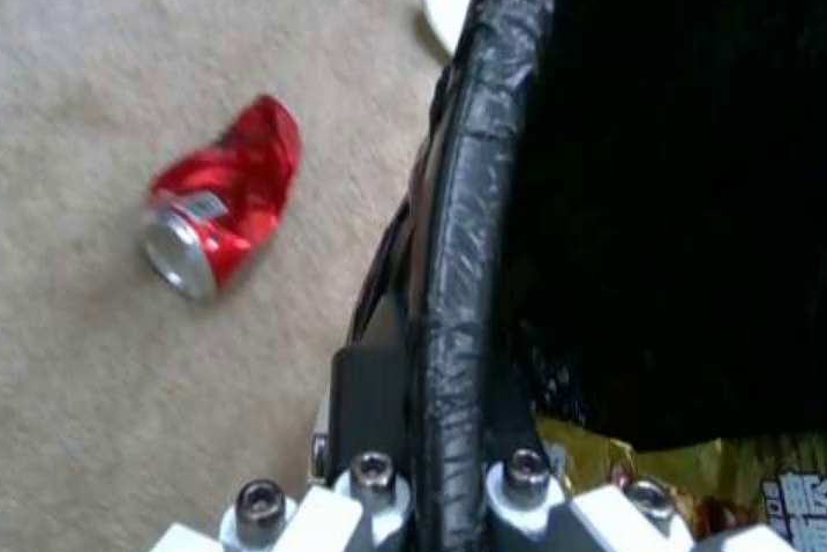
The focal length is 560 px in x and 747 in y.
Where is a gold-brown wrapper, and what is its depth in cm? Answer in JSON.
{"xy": [771, 482], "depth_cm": 22.3}
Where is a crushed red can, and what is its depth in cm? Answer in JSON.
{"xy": [217, 204], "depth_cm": 34.6}
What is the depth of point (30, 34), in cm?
40.4
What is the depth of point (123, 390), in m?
0.321
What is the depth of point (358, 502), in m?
0.093
